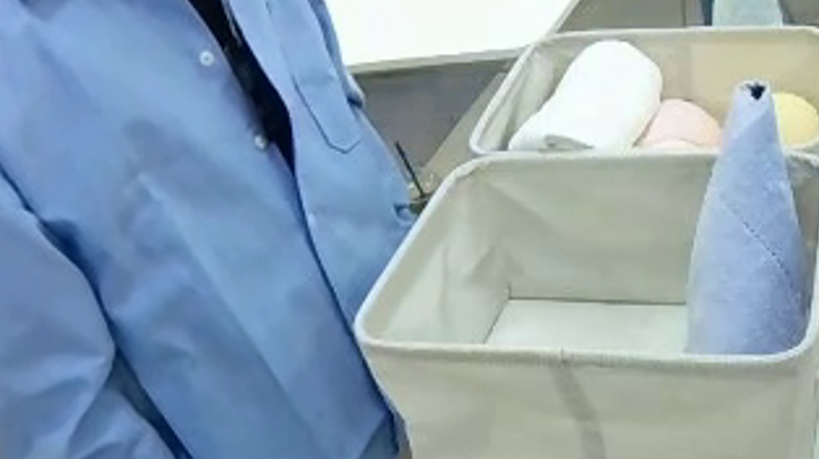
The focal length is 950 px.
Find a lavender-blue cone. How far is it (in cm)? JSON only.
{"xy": [755, 230], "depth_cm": 57.8}
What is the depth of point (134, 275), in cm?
51.3
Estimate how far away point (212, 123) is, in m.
0.53
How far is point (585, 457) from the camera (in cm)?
57.7
